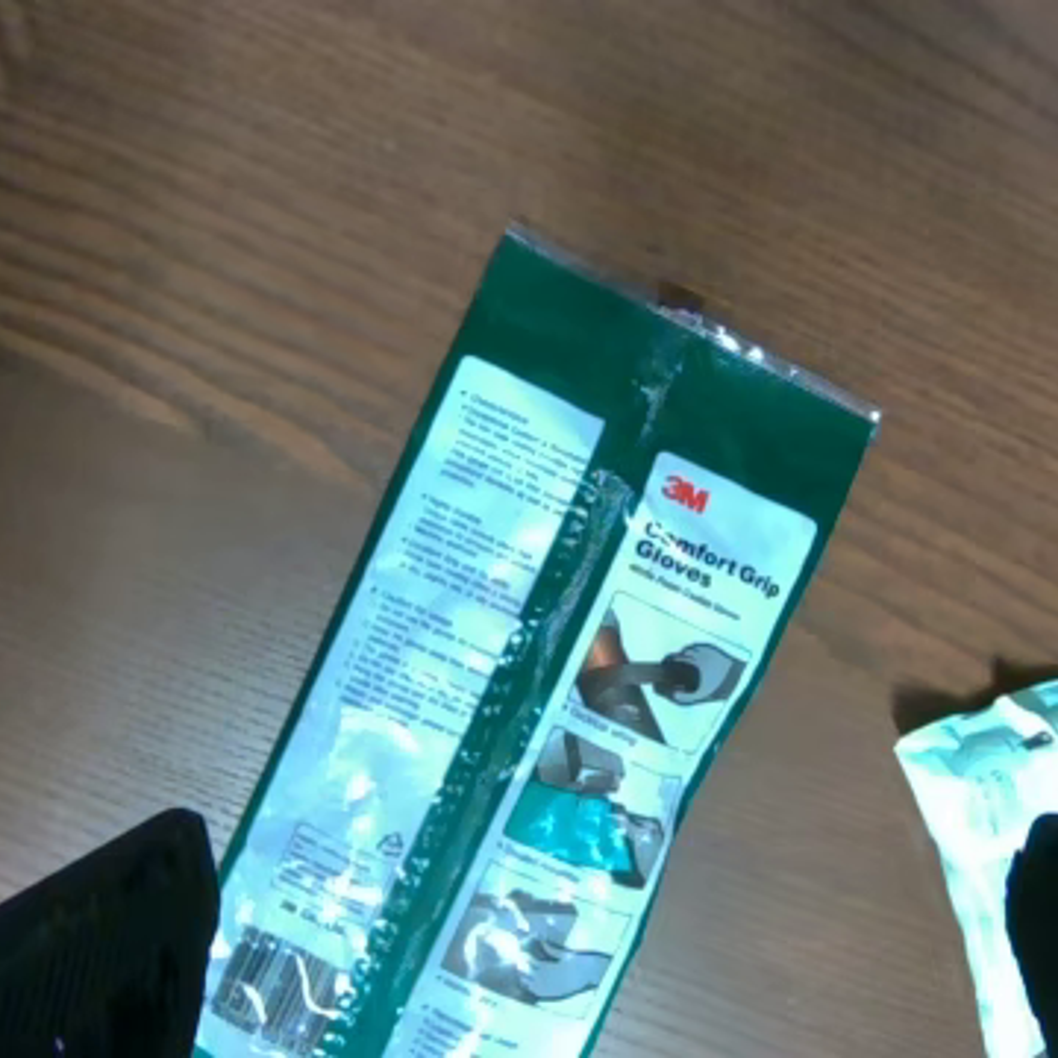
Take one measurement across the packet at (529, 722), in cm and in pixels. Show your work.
Actual span ≈ 12.8 cm
Edges: (330, 631), (688, 795)
Span in the image = √((688 - 330)² + (795 - 631)²) = 394 px
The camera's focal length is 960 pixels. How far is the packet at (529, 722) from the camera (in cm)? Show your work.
Distance from the camera = focal length · actual span / span in the image = 960 · 12.8 / 394 = 31.2 cm
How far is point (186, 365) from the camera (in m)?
0.309
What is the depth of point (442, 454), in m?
0.312
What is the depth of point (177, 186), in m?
0.306
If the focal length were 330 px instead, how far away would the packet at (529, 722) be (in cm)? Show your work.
Distance from the camera = focal length · actual span / span in the image = 330 · 12.8 / 394 = 10.7 cm
